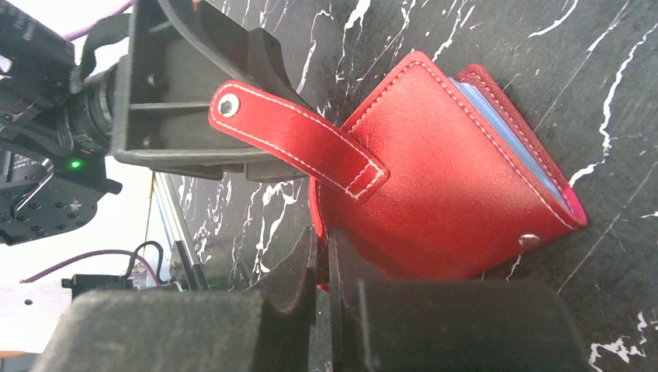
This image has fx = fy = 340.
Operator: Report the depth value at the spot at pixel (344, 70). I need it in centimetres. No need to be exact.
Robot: 21 centimetres
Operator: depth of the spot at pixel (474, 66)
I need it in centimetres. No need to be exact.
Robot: 13 centimetres
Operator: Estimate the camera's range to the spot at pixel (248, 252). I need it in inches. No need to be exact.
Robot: 13 inches
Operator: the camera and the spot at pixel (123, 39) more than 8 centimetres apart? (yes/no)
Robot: Yes
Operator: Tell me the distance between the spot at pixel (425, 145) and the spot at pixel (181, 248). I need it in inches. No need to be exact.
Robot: 19 inches
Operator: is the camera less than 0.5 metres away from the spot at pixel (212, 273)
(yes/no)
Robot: Yes
